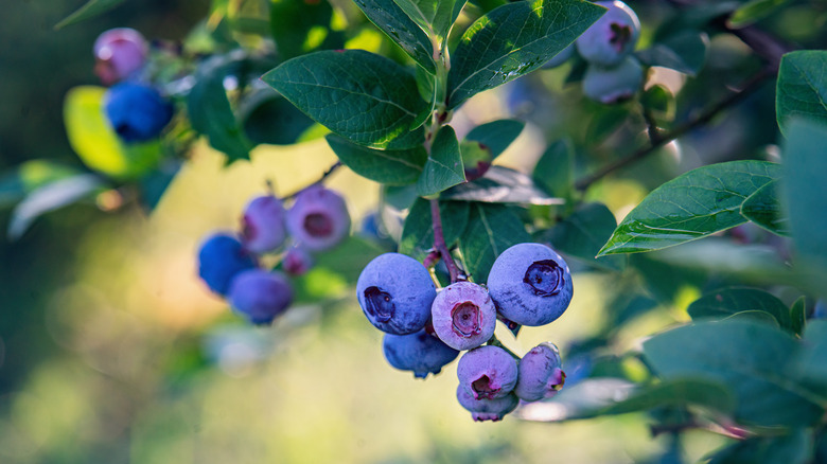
Point (471, 300) is at a depth of 15.0 cm.
Between the blueberry cluster at (471, 324) and point (762, 348), the lens is nearest to point (762, 348).
Along the camera's viewing axis, the green leaf at (691, 206) is 15.0 cm out.
The distance between the camera and point (707, 177) comes out to 15.1 cm.
Relative to the camera, point (710, 206) sits at a depth of 15.0 cm.
